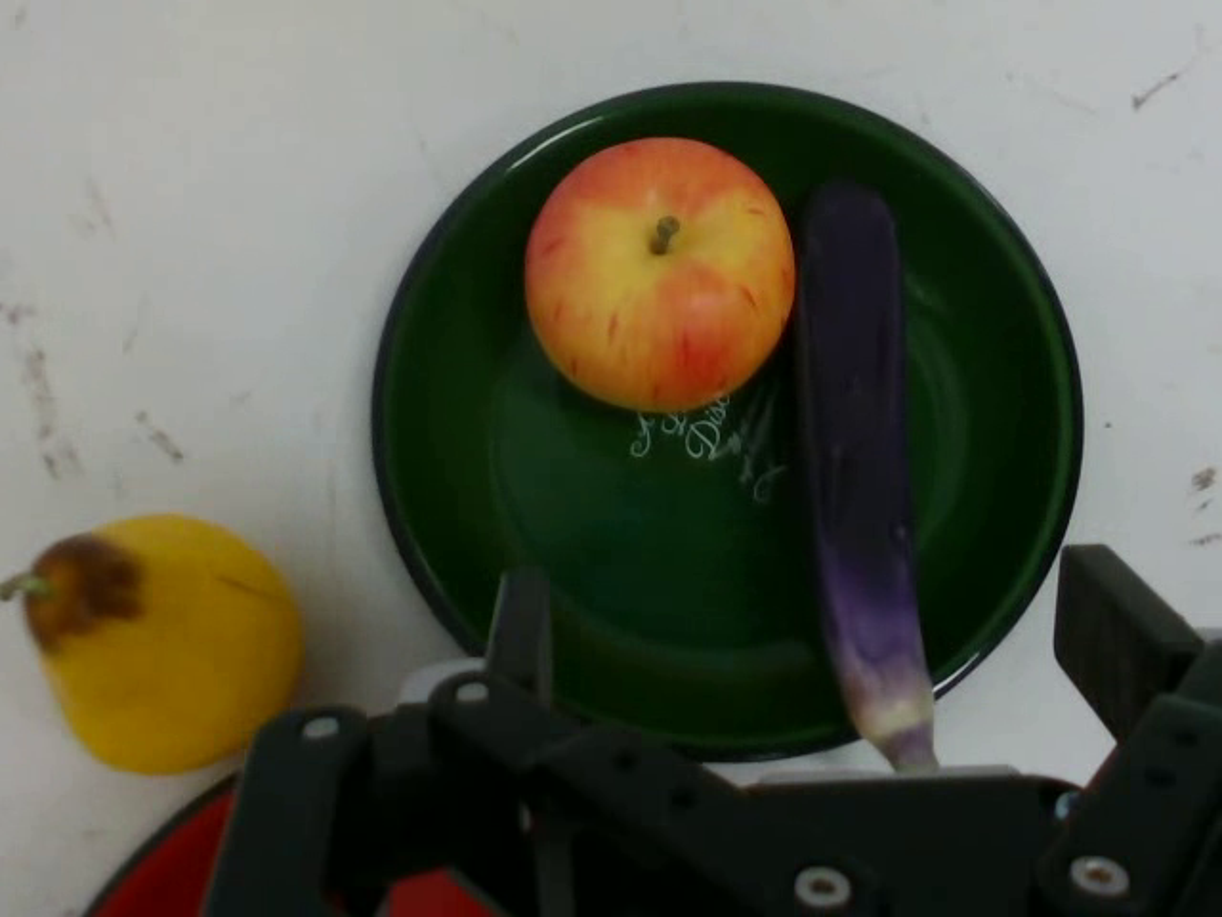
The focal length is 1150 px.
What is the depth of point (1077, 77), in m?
0.428
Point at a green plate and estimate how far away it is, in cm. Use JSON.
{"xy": [575, 556], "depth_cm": 38.2}
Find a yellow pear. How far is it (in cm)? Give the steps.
Location: (163, 639)
Edges: (107, 523), (233, 757)
Size in pixels = √((233 − 107)² + (757 − 523)²) = 266 px
Actual size ≈ 7.6 cm
Distance from the camera = focal length × actual size / size in pixels = 1150 × 7.6 / 266 = 32.9 cm
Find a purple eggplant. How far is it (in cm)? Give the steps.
Location: (858, 478)
Edges: (836, 184), (879, 752)
Size in pixels = √((879 − 836)² + (752 − 184)²) = 570 px
Actual size ≈ 17.9 cm
Distance from the camera = focal length × actual size / size in pixels = 1150 × 17.9 / 570 = 36.1 cm
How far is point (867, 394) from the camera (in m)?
0.347
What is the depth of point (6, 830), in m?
0.373
